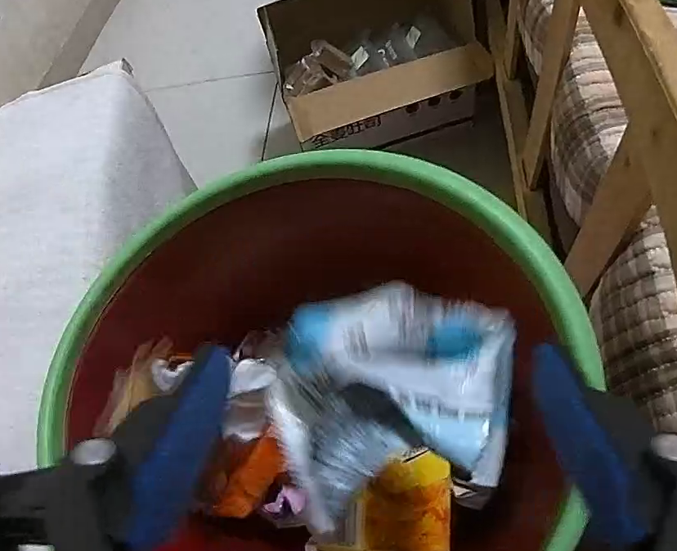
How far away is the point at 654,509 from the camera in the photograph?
0.193 feet

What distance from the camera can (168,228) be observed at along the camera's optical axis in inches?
9.61

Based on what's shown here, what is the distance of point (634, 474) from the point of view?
6.6 cm

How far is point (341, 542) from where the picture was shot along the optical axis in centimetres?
21.1

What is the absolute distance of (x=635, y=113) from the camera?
0.657ft

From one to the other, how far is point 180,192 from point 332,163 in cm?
20.8

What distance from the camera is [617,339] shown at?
24.3 cm

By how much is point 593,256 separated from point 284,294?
19.8cm

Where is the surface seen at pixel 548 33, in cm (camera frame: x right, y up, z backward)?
(17.3, 19.8, -35.7)

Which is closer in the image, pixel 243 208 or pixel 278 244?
pixel 243 208

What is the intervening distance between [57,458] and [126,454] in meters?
0.154

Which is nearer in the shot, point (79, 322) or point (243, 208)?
point (79, 322)

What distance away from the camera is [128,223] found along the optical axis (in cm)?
31.0

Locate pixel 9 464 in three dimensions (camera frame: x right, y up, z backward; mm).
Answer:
(-188, -112, -228)

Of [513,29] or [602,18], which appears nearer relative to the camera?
[602,18]

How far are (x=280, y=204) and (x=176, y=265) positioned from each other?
2.58 inches

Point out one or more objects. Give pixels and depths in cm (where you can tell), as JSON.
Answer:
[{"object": "yellow carton", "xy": [409, 499], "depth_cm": 23.0}, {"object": "crumpled blue-and-white wrapper", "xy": [413, 359]}, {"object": "cardboard box", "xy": [380, 65]}]

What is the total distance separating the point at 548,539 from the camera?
0.152 m
